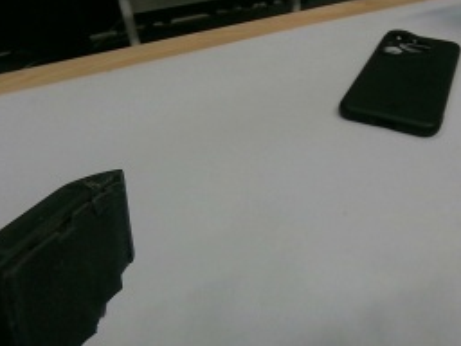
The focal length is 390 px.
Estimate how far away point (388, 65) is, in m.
0.350
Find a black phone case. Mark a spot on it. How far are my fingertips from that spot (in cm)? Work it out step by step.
Where the fingertips would meet: at (319, 199), depth ≈ 11.4 cm
Black phone case: at (397, 96), depth ≈ 31.2 cm
Forward = object depth - fingertip depth = 31.2 - 11.4 = 19.8 cm
Right of the fingertips ≈ 7.9 cm
Down from the fingertips ≈ -6.9 cm
Straight-line distance = √(forward² + right² + down²) = √(19.8² + 7.9² + (-6.9)²) = 22.4 cm
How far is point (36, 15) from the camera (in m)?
1.505
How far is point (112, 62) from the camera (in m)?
0.430
